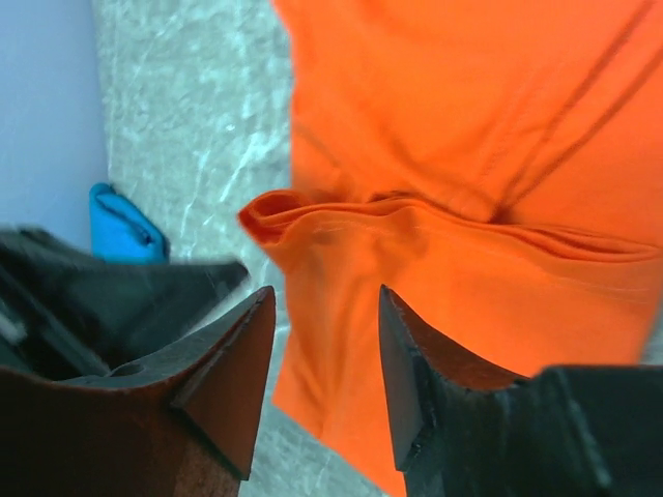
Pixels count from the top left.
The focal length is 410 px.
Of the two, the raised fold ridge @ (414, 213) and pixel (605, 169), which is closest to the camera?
Pixel (605, 169) is closest.

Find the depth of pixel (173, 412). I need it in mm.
That's 60 millimetres.

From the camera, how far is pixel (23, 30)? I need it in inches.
The depth is 19.8 inches.

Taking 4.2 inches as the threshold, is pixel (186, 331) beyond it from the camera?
yes

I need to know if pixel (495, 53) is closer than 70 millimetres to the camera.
no

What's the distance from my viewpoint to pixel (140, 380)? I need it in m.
Close to 0.066 metres.

